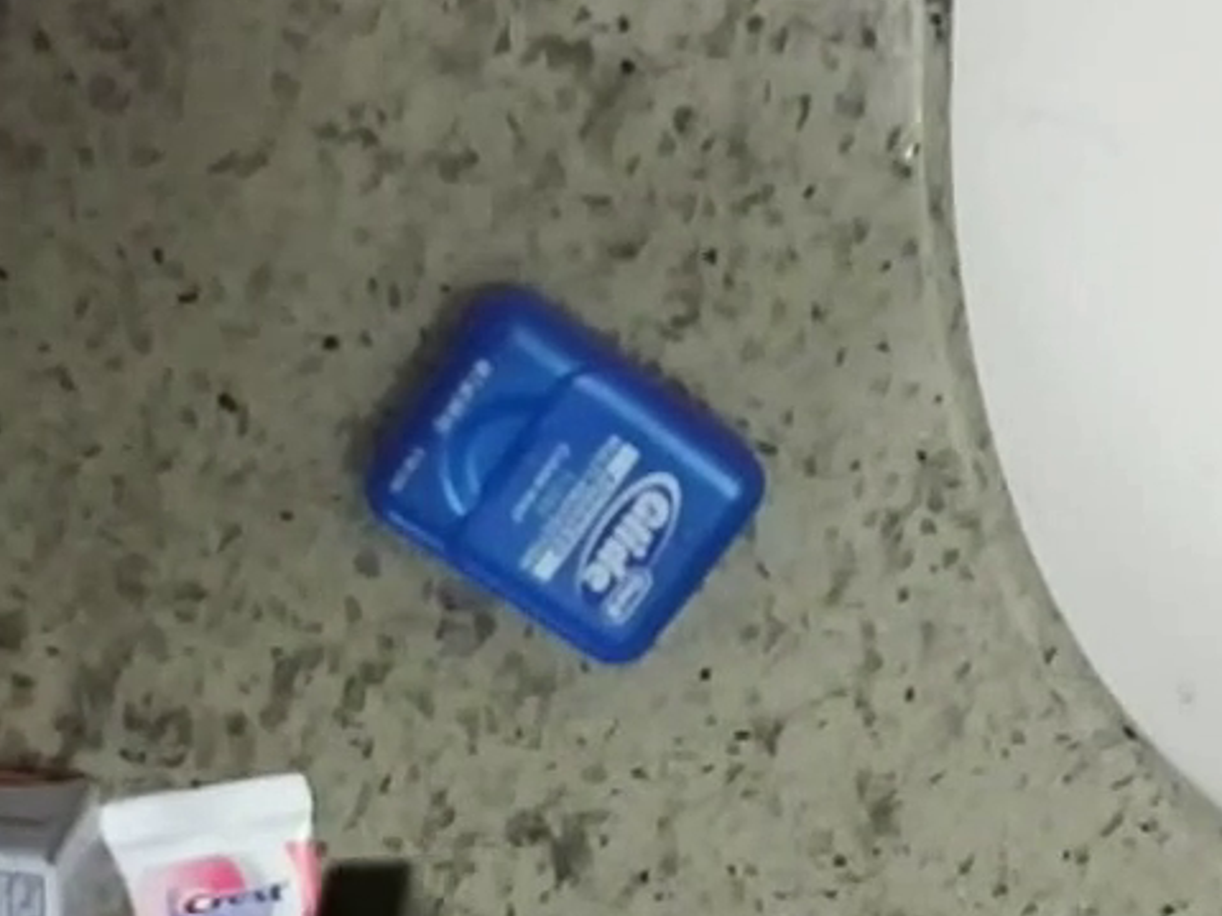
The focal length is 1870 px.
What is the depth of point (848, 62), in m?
0.270
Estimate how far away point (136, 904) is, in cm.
32.6
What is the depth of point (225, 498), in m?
0.299
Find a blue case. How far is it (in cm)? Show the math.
Pixel: (562, 475)
Opposite edges: (420, 382), (706, 573)
Size in pixels = √((706 - 420)² + (573 - 382)²) = 344 px
True size ≈ 5.2 cm
Distance from the camera = focal length · true size / size in pixels = 1870 · 5.2 / 344 = 28.3 cm
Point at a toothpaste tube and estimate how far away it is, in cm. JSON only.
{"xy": [210, 845], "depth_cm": 32.2}
